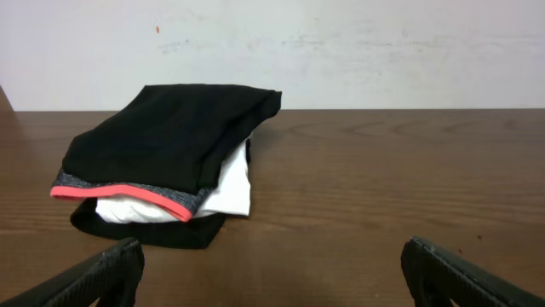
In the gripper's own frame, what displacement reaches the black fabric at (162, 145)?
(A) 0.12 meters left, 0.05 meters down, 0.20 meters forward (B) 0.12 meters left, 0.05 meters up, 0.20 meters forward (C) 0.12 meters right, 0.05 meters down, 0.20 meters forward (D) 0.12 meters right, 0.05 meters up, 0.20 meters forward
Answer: (A) 0.12 meters left, 0.05 meters down, 0.20 meters forward
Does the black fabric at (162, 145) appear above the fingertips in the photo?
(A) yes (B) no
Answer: (A) yes
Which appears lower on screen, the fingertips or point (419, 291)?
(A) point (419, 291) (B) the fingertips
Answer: (A) point (419, 291)
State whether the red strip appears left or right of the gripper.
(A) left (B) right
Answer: (A) left
